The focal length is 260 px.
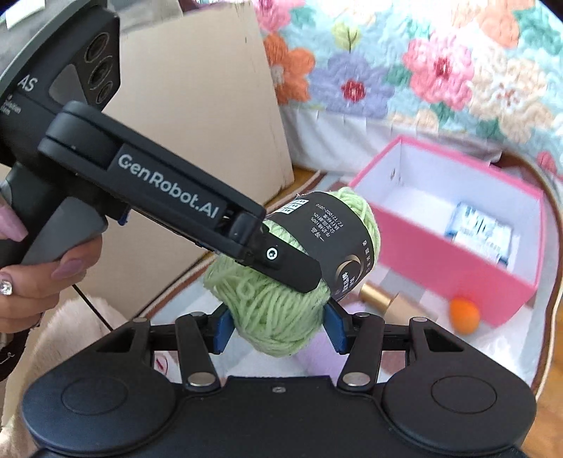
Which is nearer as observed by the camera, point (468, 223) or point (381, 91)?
point (468, 223)

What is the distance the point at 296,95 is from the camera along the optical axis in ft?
1.53

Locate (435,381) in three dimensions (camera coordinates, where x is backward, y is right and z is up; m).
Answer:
(-0.051, 0.039, -0.034)

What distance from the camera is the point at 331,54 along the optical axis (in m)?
0.38

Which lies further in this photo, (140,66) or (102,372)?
(140,66)

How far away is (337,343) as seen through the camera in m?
0.10

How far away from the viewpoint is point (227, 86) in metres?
0.35

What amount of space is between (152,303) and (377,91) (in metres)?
0.56

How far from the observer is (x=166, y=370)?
1.048ft

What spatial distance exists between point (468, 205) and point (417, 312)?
0.829 feet

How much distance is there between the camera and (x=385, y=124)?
44.1 centimetres

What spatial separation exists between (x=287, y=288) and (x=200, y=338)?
0.05 metres

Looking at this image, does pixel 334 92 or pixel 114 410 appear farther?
pixel 334 92

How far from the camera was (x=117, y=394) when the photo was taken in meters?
0.05

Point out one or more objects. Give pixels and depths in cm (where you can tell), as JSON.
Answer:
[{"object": "cardboard panel", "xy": [197, 116], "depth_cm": 34.0}, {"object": "lilac plush", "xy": [331, 356]}, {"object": "orange sponge", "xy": [465, 315], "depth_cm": 25.5}, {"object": "gold-capped foundation bottle", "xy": [387, 303], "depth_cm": 30.2}]

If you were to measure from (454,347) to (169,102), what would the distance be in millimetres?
388

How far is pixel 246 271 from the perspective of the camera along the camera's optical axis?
0.12 m

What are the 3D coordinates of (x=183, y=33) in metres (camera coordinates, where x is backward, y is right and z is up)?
(-0.257, -0.133, 0.291)
